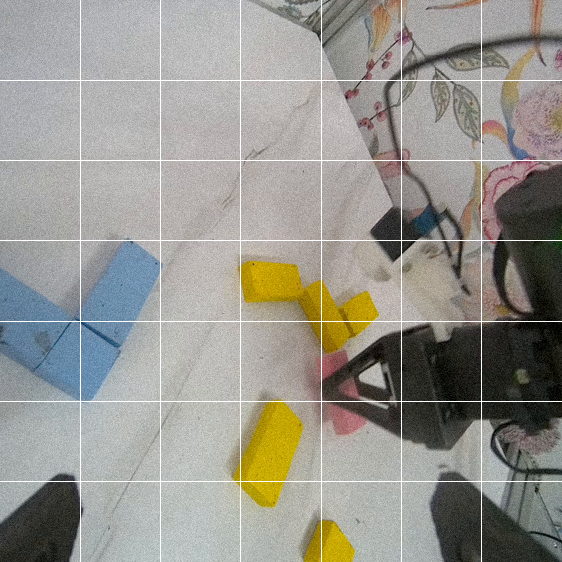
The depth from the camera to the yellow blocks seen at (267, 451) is 25.2cm.
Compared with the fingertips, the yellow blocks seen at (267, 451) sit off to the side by 0.6cm right.
